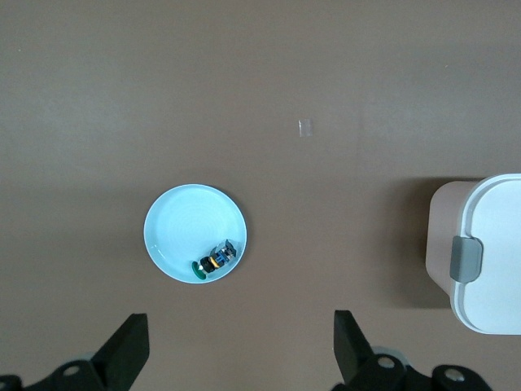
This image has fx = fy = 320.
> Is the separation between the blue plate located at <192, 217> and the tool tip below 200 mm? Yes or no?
No.
